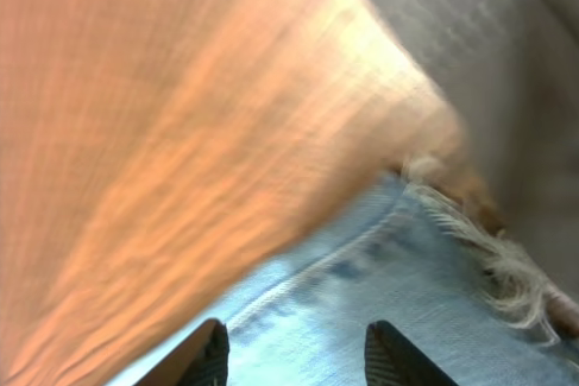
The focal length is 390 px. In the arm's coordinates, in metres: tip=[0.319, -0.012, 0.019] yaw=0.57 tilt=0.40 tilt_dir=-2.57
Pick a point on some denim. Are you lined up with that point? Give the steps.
Denim: pixel (394, 297)
Going straight down, the gripper lands at: (337, 267)
Error right in the picture ≈ 0.019 m
Error up in the picture ≈ -0.006 m
Picture right, in the arm's axes = (cos(yaw), sin(yaw)) = (cos(0.57), sin(0.57)) = (0.842, 0.540)
Picture up, in the arm's axes = (-sin(yaw), cos(yaw)) = (-0.540, 0.842)
Move = error right * picture right + error up * picture up = 0.019 * (0.842, 0.540) + (-0.006) * (-0.540, 0.842) = (0.019, 0.005) m
New position = tip + move = (0.319, -0.012) + (0.019, 0.005) = (0.338, -0.007) m
Length of the move = sqrt(0.019^2 + 0.005^2) = 0.01965 m
Lined up (within 0.02 m)? 0.01965 < 0.02, so yes
